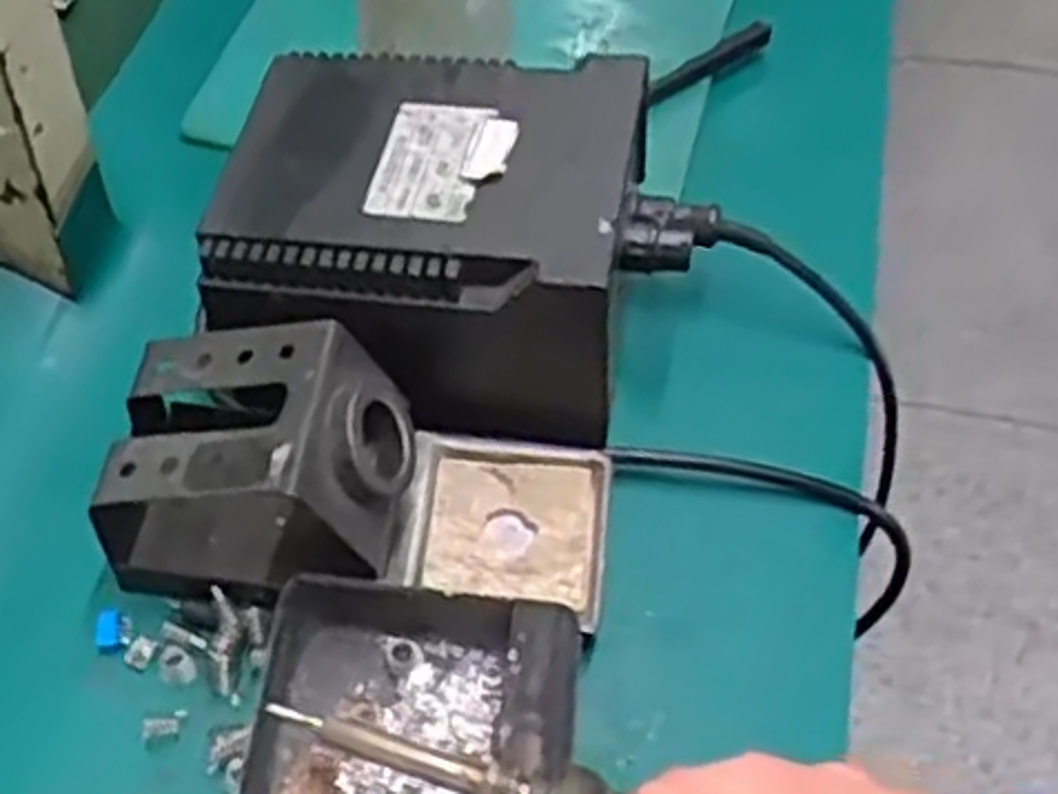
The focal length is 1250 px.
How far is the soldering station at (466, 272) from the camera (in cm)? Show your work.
Endpoints: (196, 233), (621, 233)
Real size ~ 15.4 cm
Apparent size = 621 - 196 = 425 px
Distance from the camera = focal length * real size / apparent size = 1250 * 15.4 / 425 = 45.3 cm
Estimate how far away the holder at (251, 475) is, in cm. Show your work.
Endpoints: (102, 469), (414, 469)
Real size ~ 10.3 cm
Apparent size = 414 - 102 = 312 px
Distance from the camera = focal length * real size / apparent size = 1250 * 10.3 / 312 = 41.3 cm
